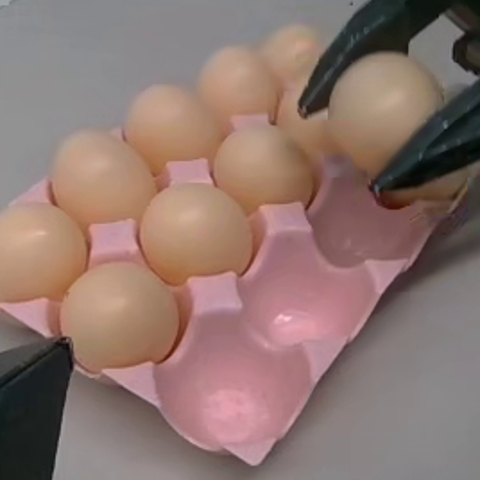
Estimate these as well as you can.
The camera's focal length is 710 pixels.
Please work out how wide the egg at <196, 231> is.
It's about 39 mm across.
